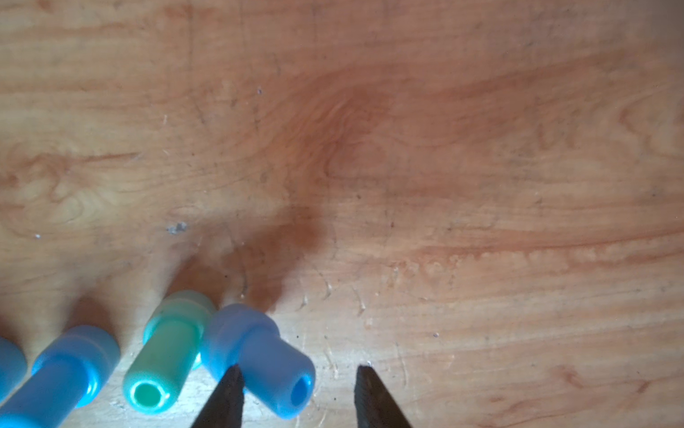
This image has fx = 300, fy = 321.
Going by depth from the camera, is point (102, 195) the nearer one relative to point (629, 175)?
yes
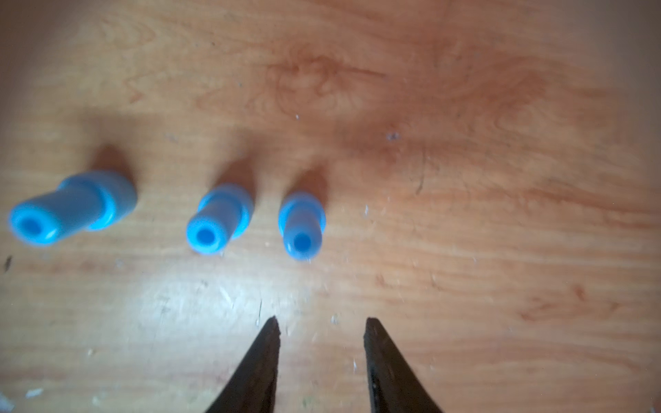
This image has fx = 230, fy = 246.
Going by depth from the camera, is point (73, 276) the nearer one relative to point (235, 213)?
no
